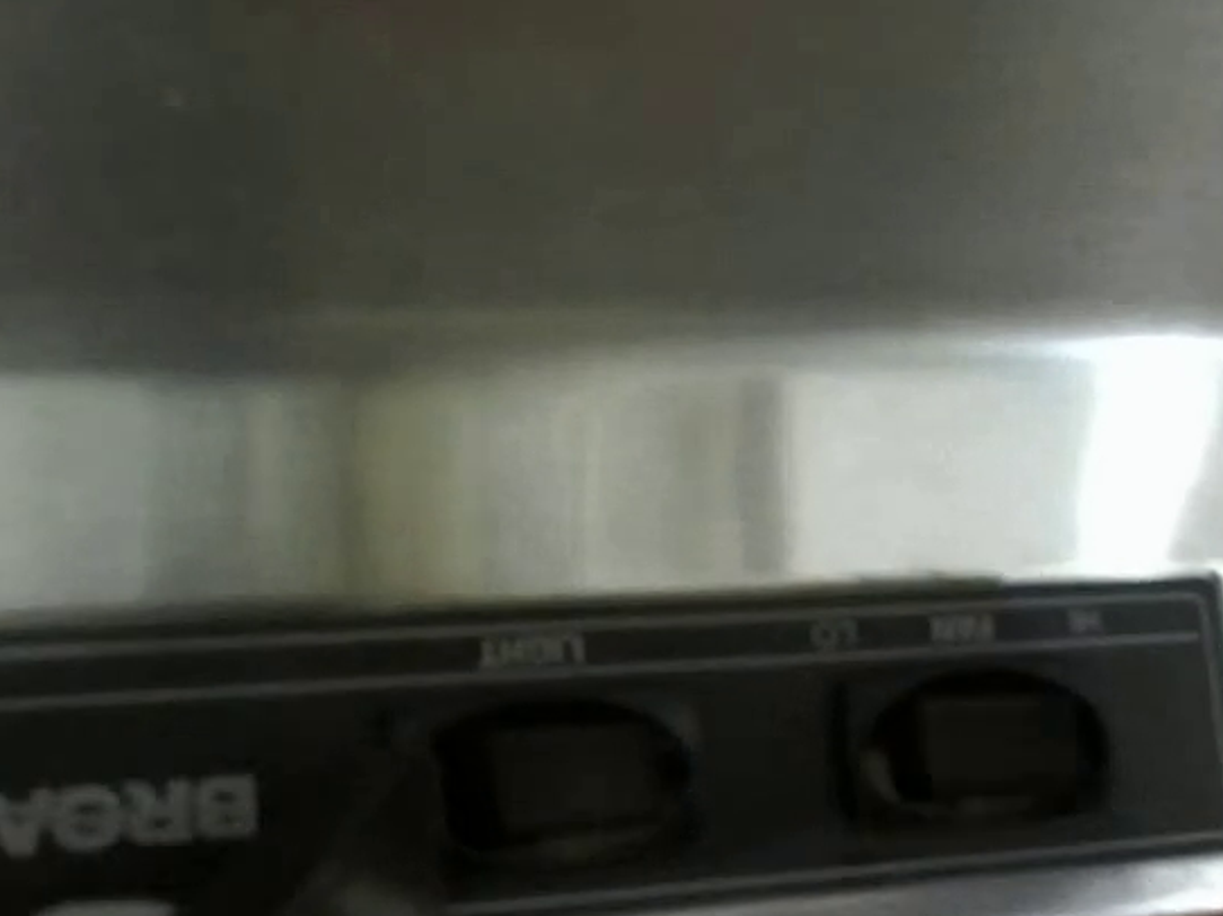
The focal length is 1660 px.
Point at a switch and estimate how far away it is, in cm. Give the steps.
Location: (562, 774)
Opposite edges: (559, 703), (570, 866)
Apparent size = sqrt((570 - 559)**2 + (866 - 703)**2) = 163 px
Real size ~ 1.5 cm
Distance = focal length * real size / apparent size = 1660 * 1.5 / 163 = 15.3 cm
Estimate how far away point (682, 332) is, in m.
0.16
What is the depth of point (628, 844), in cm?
15.6
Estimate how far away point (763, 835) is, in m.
0.16
